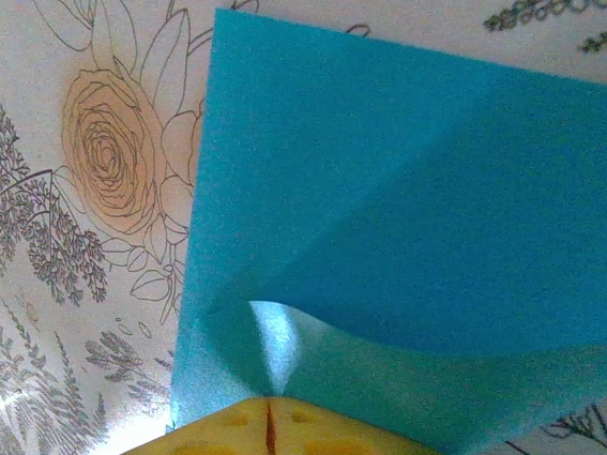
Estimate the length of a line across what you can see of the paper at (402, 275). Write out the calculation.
True span ≈ 5.9 cm
Edges: (384, 428), (429, 51)
Span in pixels = √((429 - 384)² + (428 - 51)²) = 380 px
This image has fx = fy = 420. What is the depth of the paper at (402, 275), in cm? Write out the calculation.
Distance = focal length × true span / span in pixels = 420 × 5.9 / 380 = 6.5 cm
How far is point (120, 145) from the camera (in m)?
0.096
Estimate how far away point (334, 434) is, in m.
0.072
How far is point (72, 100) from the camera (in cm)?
10.1
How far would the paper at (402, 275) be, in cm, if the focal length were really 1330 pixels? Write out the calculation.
Distance = focal length × true span / span in pixels = 1330 × 5.9 / 380 = 20.7 cm
